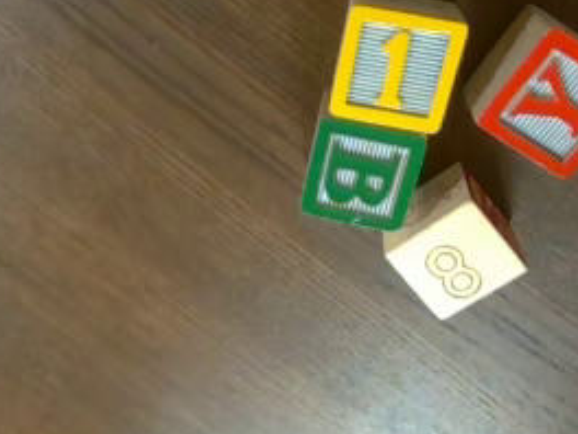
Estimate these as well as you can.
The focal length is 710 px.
Work out whether the point at (576, 231) or the point at (152, 378) is the more distant one.
the point at (152, 378)
What's the as-the-crow-flies distance from the point at (576, 231) to the point at (152, 378)? I need it in cm.
about 16.6 centimeters
How far from the camera would you say the point at (191, 288) is? I need it in cm.
about 26.1 centimeters
Need the farther of the point at (327, 299) and the point at (474, 277) from the camera.
the point at (327, 299)
What distance is the point at (333, 426) from the camera at? I need it in cm.
about 28.4 centimeters
